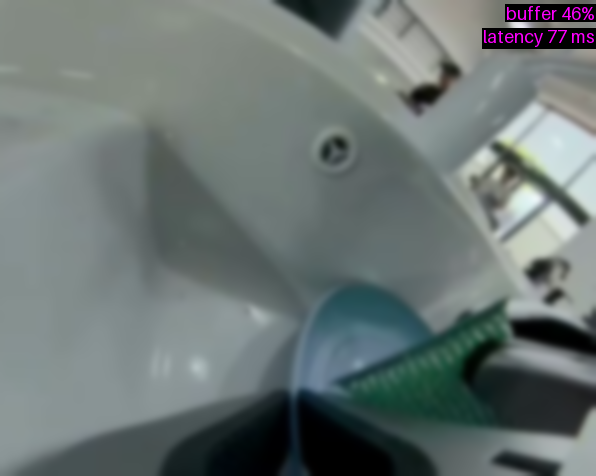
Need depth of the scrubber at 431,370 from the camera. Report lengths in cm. around 7 cm
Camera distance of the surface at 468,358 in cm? around 7 cm
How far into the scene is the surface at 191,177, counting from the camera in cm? around 12 cm
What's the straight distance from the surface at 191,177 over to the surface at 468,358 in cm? around 16 cm
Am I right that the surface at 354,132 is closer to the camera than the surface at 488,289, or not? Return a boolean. true
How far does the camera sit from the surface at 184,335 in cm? around 11 cm
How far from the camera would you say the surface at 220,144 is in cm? around 11 cm
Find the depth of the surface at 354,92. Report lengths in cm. around 11 cm
